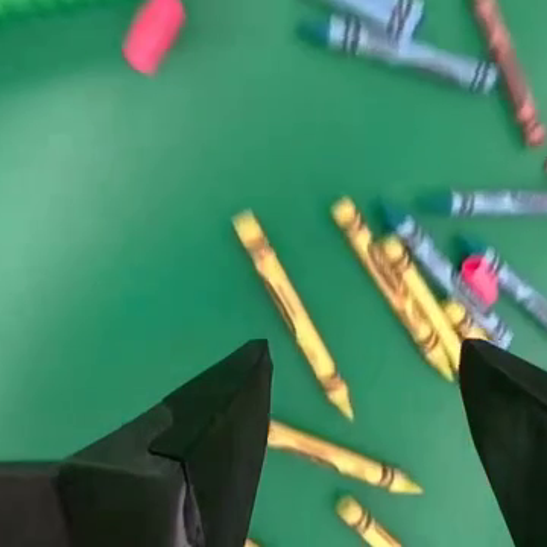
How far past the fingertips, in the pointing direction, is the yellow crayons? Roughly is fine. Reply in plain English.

The gripper's remaining advance to be level with the yellow crayons is 3 in.

